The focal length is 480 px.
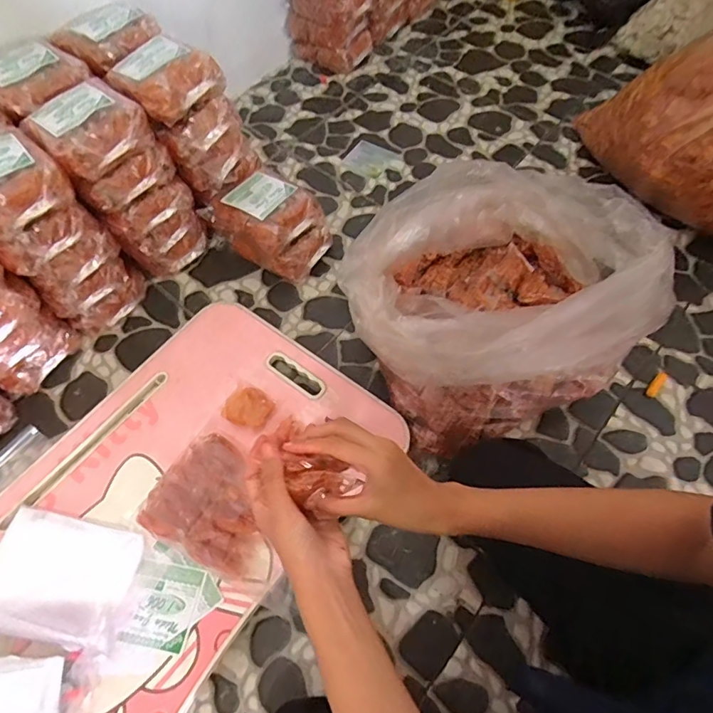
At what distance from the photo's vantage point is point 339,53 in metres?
1.041

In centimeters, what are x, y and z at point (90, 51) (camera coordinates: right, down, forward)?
(-38.8, -44.4, 70.3)

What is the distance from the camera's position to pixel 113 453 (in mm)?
651

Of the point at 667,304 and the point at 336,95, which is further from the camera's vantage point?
the point at 336,95

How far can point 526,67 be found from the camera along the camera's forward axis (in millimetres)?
1039

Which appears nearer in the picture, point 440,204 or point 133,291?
point 440,204

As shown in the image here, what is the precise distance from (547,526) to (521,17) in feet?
3.922

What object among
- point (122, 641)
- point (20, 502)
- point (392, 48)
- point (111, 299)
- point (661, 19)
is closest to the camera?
point (122, 641)

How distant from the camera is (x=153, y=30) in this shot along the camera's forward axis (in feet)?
2.369

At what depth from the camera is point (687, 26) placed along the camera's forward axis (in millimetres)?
871

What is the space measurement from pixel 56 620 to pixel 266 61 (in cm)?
112.3

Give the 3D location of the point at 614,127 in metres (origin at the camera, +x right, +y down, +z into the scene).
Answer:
(0.415, -0.369, 0.776)

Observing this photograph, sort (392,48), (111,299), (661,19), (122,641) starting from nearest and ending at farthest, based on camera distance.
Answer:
(122,641), (111,299), (661,19), (392,48)

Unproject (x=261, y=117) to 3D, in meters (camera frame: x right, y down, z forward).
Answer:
(-0.203, -0.510, 1.029)

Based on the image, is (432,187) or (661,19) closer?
(432,187)

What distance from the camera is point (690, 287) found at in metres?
0.757

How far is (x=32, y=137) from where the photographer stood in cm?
62.9

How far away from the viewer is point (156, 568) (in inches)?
22.83

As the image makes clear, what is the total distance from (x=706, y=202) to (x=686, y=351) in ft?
0.711

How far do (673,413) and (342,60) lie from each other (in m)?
0.944

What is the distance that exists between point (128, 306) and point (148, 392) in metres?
0.182

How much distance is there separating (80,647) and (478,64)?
1239 mm

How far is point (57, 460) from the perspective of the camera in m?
0.651
